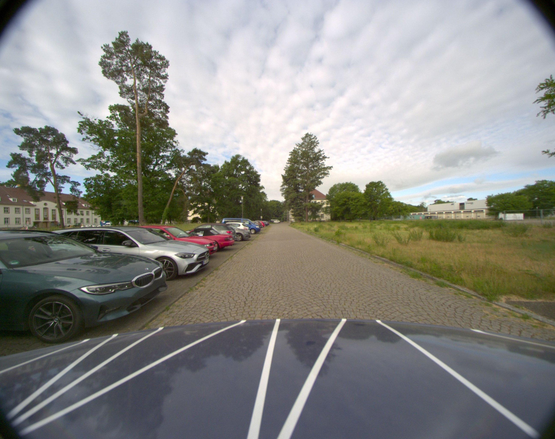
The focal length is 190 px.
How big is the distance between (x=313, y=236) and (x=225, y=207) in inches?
1842

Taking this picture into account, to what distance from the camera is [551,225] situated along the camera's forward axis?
12.4 m

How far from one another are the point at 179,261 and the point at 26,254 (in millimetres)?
2706

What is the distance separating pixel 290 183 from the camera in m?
64.6

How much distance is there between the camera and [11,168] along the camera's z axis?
3518 centimetres

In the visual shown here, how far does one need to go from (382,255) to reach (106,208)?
77.4 metres

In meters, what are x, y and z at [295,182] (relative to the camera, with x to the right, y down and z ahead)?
(5.33, -12.30, 61.44)

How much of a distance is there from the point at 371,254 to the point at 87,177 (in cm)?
7935

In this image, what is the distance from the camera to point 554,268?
534 cm

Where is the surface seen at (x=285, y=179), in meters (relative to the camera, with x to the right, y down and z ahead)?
(2.23, -14.03, 64.67)

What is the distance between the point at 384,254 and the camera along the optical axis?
24.9ft

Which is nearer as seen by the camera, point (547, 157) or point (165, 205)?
point (547, 157)

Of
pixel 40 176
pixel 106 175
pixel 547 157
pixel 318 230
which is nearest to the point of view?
pixel 547 157

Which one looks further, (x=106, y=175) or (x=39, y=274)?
(x=106, y=175)

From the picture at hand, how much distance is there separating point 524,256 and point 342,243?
710 cm

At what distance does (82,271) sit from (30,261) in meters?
1.85

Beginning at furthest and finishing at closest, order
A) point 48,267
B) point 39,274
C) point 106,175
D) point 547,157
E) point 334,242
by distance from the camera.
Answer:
point 106,175 → point 334,242 → point 547,157 → point 48,267 → point 39,274

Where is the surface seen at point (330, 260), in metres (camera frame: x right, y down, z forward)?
(2.04, 1.52, 7.58)

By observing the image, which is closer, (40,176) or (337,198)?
(40,176)

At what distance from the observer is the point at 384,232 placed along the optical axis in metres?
19.1

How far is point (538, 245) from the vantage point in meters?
8.26

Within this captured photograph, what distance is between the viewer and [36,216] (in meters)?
77.5

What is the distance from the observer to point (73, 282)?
2890mm
